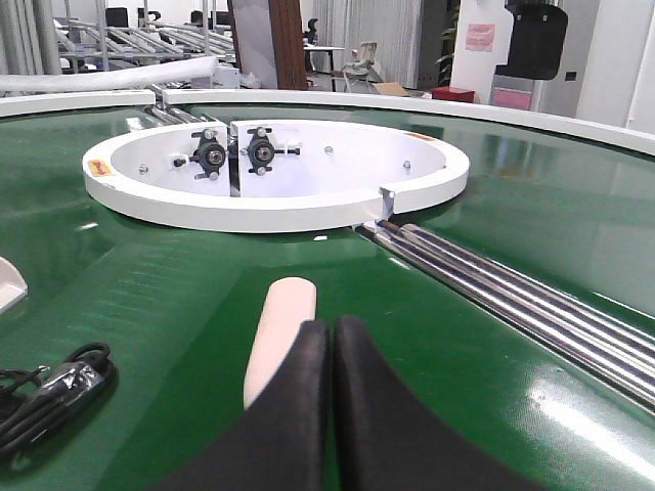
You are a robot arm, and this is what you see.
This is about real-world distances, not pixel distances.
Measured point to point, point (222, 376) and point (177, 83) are 71in apart.
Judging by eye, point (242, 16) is 87in from the camera.
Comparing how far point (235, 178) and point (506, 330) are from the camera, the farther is point (235, 178).
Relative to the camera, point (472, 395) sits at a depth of 15in.
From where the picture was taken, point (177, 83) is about 78in away.
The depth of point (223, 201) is 25in.
